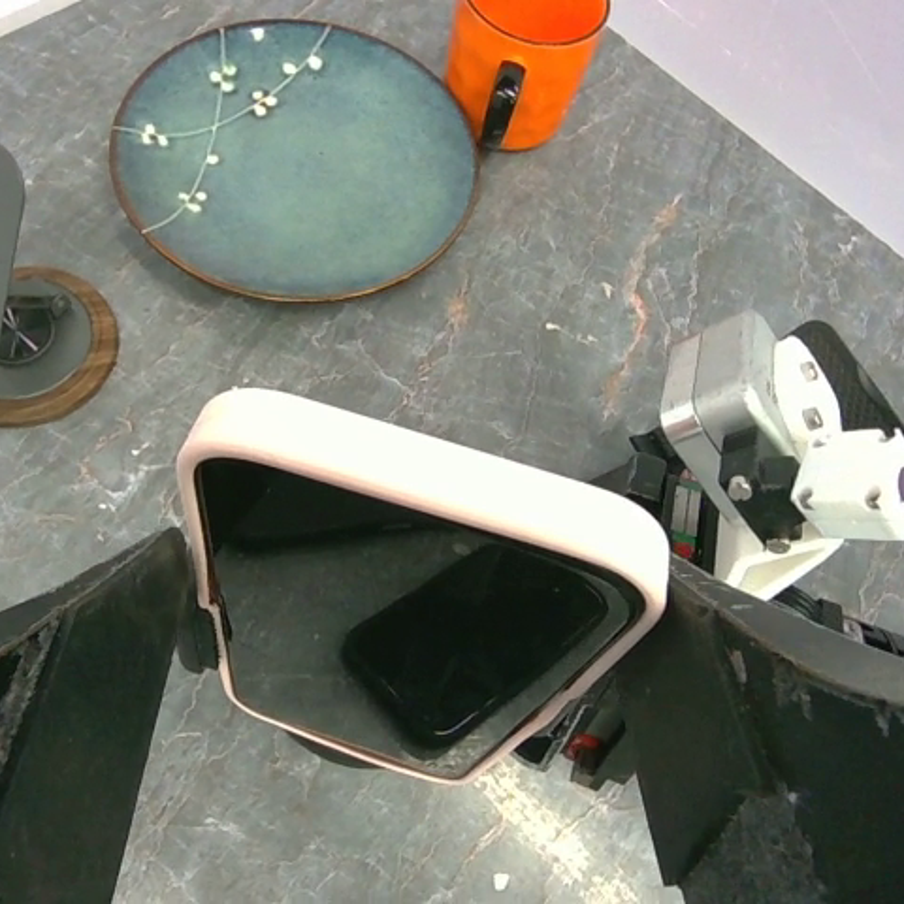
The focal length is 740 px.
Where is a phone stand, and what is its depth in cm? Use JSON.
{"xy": [21, 347], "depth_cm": 37.0}
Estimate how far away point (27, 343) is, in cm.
37.1
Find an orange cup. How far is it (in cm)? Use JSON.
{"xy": [520, 55], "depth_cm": 40.4}
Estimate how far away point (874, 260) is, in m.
0.484
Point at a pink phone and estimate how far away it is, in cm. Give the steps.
Location: (415, 594)
Edges: (188, 536), (612, 664)
Span in the image = √((612 − 188)² + (664 − 536)²) = 443 px
Physical span ≈ 7.5 cm
Depth = focal length × physical span ÷ span in the image = 740 × 7.5 ÷ 443 = 12.5 cm
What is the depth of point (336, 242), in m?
0.423
